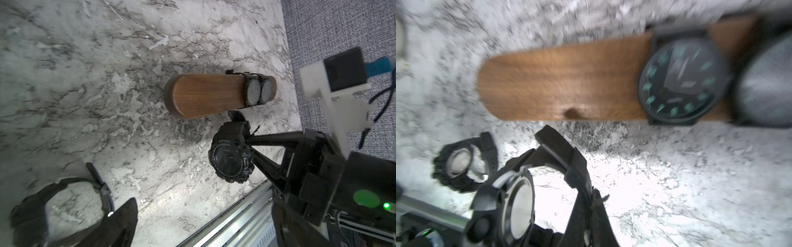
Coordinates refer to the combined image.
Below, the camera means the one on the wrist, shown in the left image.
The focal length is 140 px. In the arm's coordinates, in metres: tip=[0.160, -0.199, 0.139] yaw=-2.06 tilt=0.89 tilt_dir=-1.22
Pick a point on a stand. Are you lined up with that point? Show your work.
Stand: pixel (205, 96)
Going straight down, the gripper lands at: (144, 175)
Offset right in the image ≈ 0.041 m
Offset up in the image ≈ 0.094 m
Image right, in the arm's axes = (cos(yaw), sin(yaw)) = (cos(-2.06), sin(-2.06)) = (-0.470, -0.883)
Image up, in the arm's axes = (-sin(yaw), cos(yaw)) = (0.883, -0.470)
Move = offset right × image right + offset up × image up = 0.041 × (-0.470, -0.883) + 0.094 × (0.883, -0.470) = (0.064, -0.080) m
Target = tip + move = (0.160, -0.199) + (0.064, -0.080) = (0.224, -0.279) m
Length of the move = √(0.064² + (-0.080)²) = 0.102 m
Lined up (within 0.02 m)? 0.102 ≥ 0.02, so no
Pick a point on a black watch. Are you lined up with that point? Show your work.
Black watch: pixel (231, 155)
Going straight down, the gripper lands at: (144, 175)
Offset right in the image ≈ 0.057 m
Offset up in the image ≈ 0.028 m
Image right, in the arm's axes = (cos(yaw), sin(yaw)) = (cos(-2.06), sin(-2.06)) = (-0.470, -0.883)
Image up, in the arm's axes = (-sin(yaw), cos(yaw)) = (0.883, -0.470)
Move = offset right × image right + offset up × image up = 0.057 × (-0.470, -0.883) + 0.028 × (0.883, -0.470) = (-0.002, -0.063) m
Target = tip + move = (0.160, -0.199) + (-0.002, -0.063) = (0.158, -0.262) m
Length of the move = √((-0.002)² + (-0.063)²) = 0.063 m
Lined up (within 0.02 m)? 0.063 ≥ 0.02, so no
